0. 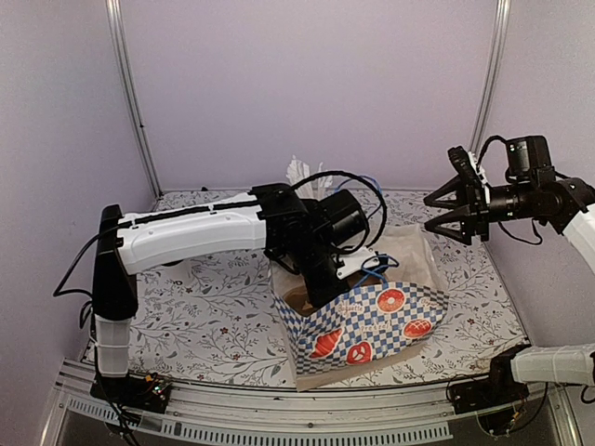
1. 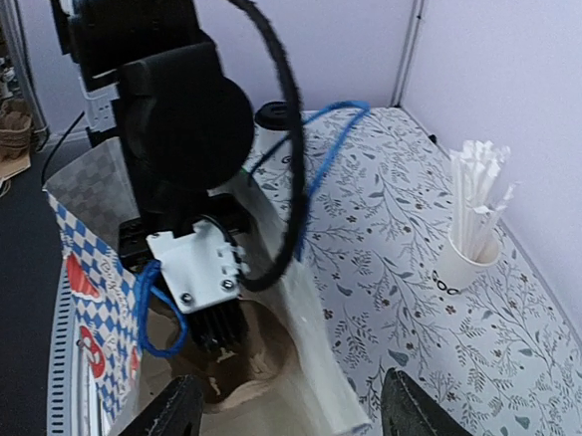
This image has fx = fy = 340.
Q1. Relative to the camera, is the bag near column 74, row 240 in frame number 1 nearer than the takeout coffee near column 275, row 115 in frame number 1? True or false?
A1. true

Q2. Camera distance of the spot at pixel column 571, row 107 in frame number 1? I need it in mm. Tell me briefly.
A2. Somewhere near 430 millimeters.

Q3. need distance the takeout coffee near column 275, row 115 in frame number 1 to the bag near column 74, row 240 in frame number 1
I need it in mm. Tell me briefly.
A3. Somewhere around 449 millimeters.

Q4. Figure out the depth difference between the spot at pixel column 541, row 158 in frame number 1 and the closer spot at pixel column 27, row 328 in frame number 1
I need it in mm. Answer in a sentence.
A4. The spot at pixel column 541, row 158 in frame number 1 sits 122 millimeters further back.

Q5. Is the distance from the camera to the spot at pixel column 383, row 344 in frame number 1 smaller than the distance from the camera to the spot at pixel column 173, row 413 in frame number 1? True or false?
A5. false

